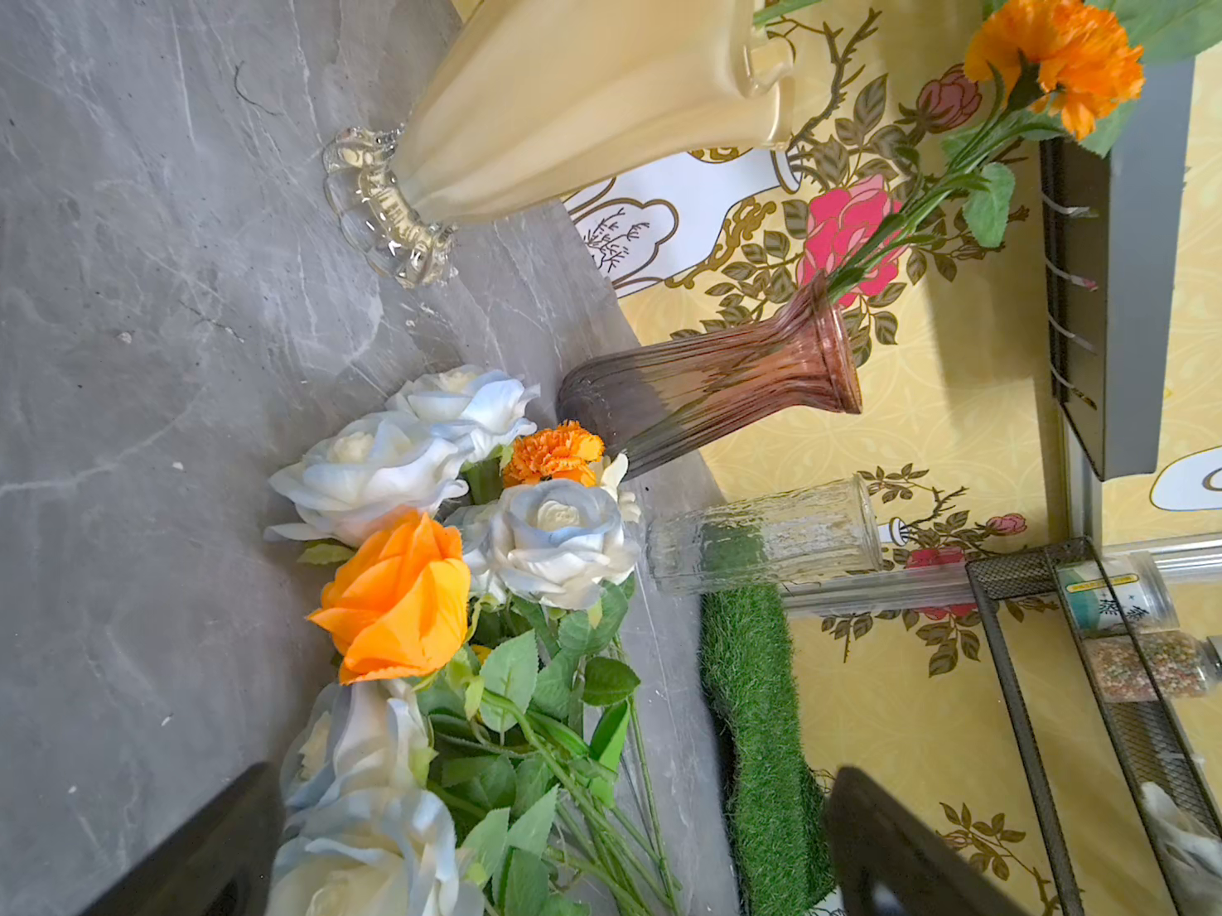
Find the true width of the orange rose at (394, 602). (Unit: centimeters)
5.6 cm.

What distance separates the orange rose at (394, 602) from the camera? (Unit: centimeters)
20.4 cm.

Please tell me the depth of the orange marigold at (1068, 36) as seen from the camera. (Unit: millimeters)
249 mm.

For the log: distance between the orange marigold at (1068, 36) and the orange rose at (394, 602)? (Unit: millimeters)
374 mm.

